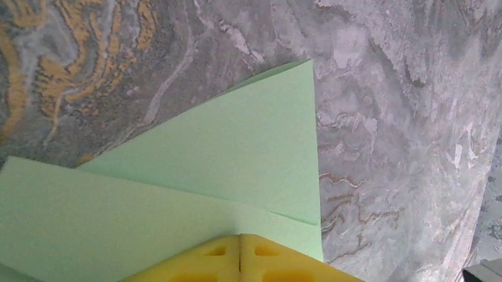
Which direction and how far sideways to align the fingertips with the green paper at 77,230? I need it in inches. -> Left by 1.1 in
